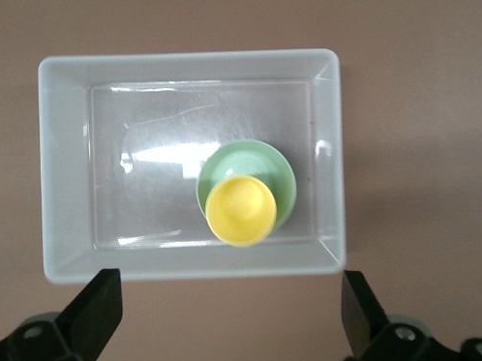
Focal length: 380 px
Move the jaws to point at the mint-green bowl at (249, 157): how far each way? (in cm) -> 0.1 cm to the right and 2.5 cm up.
How far ahead, along the approach direction, is the mint-green bowl from the gripper fingers? (in cm) -> Approx. 33.5 cm.
I need the approach-axis distance from the fingertips to the yellow cup. (in cm) -> 26.0 cm ahead.
